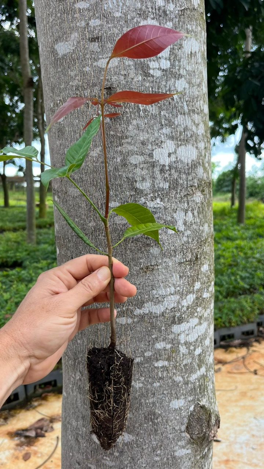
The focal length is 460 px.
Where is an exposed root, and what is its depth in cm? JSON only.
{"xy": [109, 393], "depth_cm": 57.5}
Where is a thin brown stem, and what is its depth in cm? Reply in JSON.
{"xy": [107, 220], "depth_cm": 55.5}
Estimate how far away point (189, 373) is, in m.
0.608
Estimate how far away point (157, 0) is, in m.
0.576
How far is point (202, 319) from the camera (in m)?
0.616
